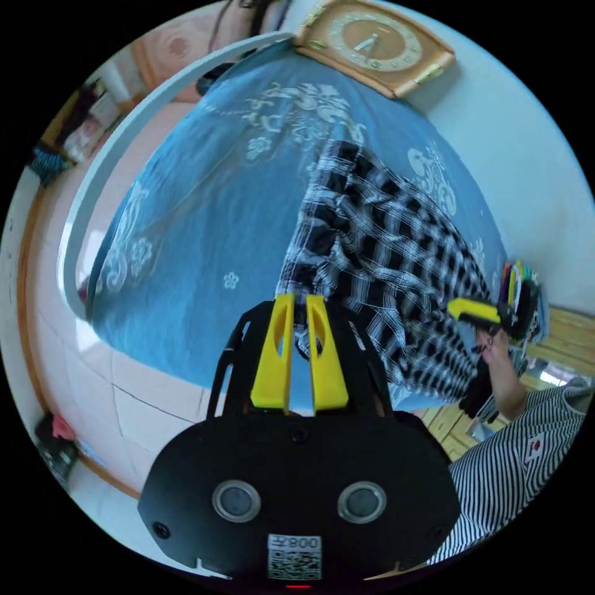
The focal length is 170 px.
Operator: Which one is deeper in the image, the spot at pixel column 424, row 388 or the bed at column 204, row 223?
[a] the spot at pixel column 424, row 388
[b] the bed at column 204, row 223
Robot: a
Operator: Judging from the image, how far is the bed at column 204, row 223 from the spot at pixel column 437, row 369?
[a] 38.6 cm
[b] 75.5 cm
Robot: b
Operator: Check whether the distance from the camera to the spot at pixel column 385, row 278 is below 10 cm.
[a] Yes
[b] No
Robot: b
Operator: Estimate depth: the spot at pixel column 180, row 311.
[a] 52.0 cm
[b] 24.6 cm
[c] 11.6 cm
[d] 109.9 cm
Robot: b
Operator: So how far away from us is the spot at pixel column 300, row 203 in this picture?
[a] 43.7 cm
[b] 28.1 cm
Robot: b
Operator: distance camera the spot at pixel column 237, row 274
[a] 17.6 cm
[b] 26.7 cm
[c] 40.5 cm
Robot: b
